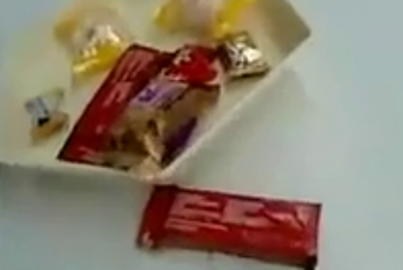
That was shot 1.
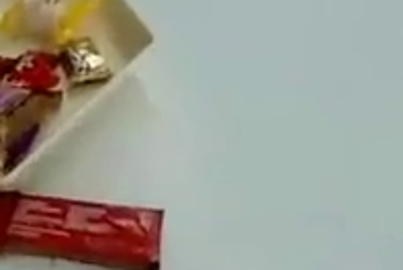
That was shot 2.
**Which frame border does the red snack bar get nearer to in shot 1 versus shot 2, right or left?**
right

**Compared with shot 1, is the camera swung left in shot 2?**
no

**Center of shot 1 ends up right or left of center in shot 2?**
left

